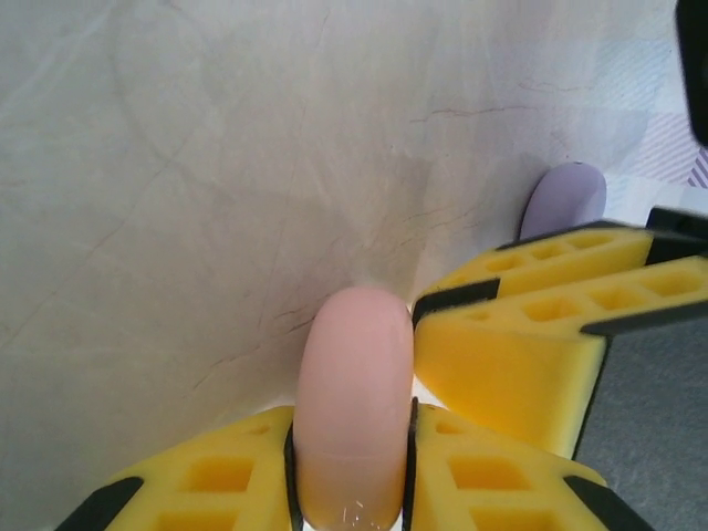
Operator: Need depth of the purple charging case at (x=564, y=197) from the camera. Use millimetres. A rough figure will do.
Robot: 159 mm
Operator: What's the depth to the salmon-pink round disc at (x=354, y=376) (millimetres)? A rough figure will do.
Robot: 69 mm
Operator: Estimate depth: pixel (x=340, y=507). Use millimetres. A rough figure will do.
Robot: 70 mm
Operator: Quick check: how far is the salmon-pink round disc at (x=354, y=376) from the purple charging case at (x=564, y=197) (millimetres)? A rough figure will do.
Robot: 127 mm
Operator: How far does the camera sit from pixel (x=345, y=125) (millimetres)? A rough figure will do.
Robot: 89 mm
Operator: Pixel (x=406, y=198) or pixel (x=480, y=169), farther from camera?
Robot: pixel (x=480, y=169)
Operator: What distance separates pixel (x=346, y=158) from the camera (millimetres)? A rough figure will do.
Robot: 93 mm
